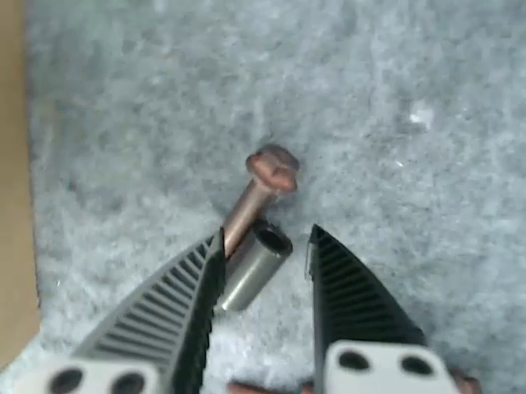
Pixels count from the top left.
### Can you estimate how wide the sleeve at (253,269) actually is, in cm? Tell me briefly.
The real-world width of the sleeve at (253,269) is close to 1.6 centimeters.

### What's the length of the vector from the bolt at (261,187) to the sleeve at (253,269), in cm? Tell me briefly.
As the crow flies, the bolt at (261,187) to the sleeve at (253,269) is 3.0 centimeters.

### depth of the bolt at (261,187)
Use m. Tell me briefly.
The camera is separated from the bolt at (261,187) by 0.129 meters.

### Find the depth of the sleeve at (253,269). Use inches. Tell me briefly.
The sleeve at (253,269) has a depth from the camera of 5.3 inches.

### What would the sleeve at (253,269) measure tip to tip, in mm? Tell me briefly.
The estimated length of the sleeve at (253,269) is 38 millimeters.

